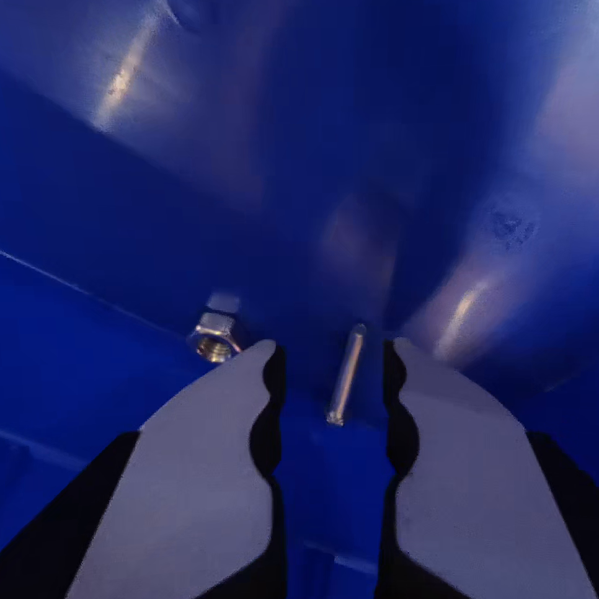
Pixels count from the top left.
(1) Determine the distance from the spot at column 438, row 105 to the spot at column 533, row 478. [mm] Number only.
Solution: 73
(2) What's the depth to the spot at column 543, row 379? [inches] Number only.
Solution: 5.8
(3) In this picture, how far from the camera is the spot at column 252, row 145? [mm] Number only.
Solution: 118
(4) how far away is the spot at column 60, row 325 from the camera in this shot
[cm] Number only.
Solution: 15.2
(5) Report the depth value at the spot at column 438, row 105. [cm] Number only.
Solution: 10.4
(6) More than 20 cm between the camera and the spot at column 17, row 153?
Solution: nope
